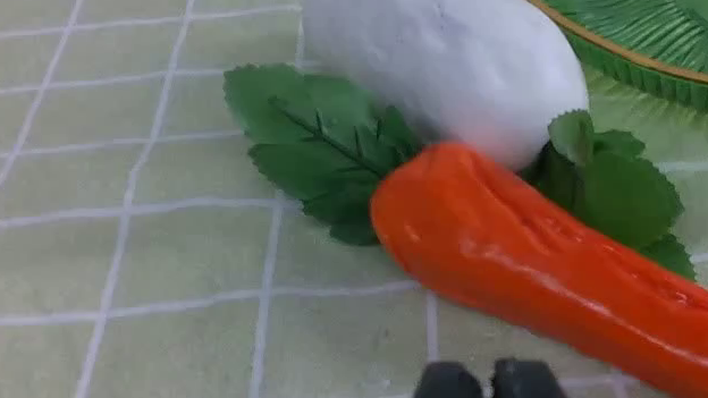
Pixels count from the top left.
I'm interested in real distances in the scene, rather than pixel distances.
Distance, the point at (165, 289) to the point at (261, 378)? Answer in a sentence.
Measured point to point, the point at (165, 289) and the point at (261, 378) are 0.048 meters apart.
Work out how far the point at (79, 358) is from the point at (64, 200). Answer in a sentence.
The vector from the point at (79, 358) to the point at (64, 200) has a length of 0.071 meters.
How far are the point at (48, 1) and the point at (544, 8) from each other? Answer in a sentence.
The vector from the point at (48, 1) to the point at (544, 8) has a length of 0.228 meters.
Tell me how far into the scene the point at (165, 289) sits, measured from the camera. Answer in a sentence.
The scene depth at the point at (165, 289) is 0.313 meters.
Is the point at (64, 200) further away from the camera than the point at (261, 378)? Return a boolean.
true
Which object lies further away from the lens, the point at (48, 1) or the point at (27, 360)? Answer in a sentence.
Of the point at (48, 1) and the point at (27, 360), the one with the larger depth is the point at (48, 1).
